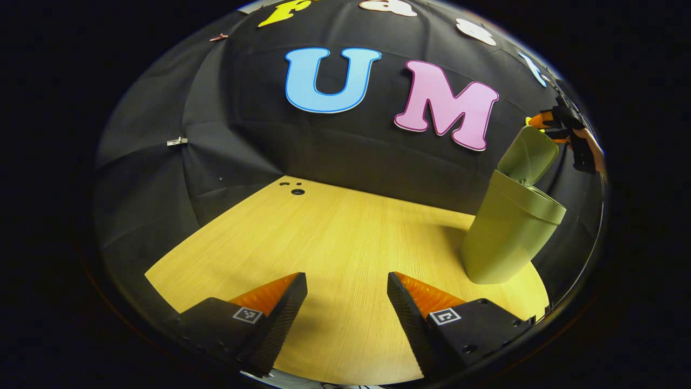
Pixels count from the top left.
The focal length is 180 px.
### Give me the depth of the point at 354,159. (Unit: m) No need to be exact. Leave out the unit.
0.62

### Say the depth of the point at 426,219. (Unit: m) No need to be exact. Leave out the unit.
0.61

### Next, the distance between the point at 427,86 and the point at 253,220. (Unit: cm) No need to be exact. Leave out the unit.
72

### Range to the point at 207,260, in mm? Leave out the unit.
278

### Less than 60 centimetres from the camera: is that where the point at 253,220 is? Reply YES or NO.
YES

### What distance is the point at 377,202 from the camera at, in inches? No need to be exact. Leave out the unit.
27

